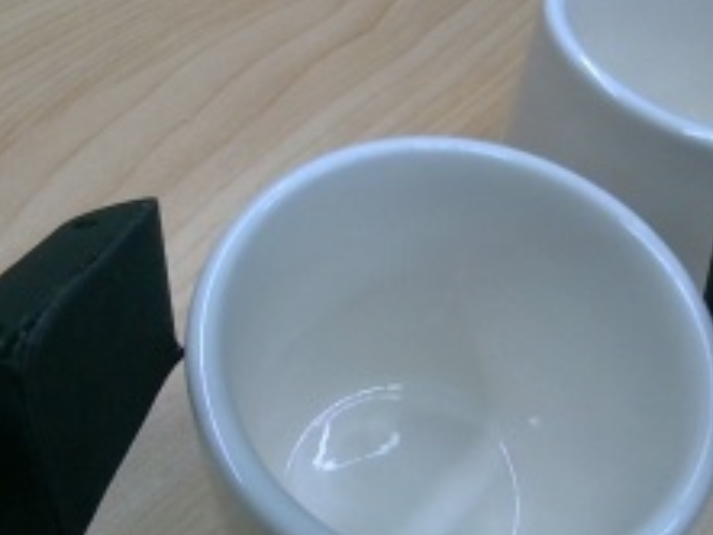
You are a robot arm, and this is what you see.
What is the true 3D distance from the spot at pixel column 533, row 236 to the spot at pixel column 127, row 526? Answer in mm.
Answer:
Around 91 mm
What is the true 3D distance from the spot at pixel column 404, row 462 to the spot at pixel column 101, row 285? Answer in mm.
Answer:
Around 74 mm
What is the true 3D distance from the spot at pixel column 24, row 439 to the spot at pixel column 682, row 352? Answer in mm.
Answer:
Around 77 mm
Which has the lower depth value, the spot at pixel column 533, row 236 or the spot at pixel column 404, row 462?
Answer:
The spot at pixel column 533, row 236
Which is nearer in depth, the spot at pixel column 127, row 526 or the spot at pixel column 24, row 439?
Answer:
The spot at pixel column 24, row 439
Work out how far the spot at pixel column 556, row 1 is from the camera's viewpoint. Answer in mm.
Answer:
Around 125 mm
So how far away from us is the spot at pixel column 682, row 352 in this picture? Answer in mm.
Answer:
Around 88 mm
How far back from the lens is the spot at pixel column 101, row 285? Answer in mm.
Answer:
Around 83 mm
